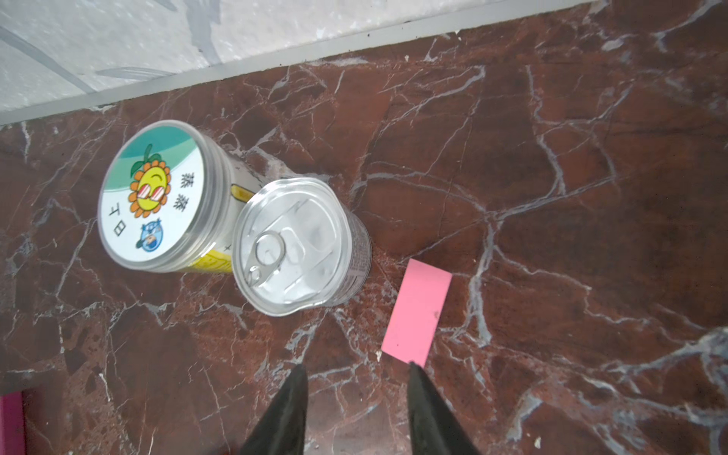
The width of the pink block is 1.1 inches.
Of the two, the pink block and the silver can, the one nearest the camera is the silver can.
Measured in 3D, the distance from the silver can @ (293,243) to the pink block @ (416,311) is 3.5 inches.
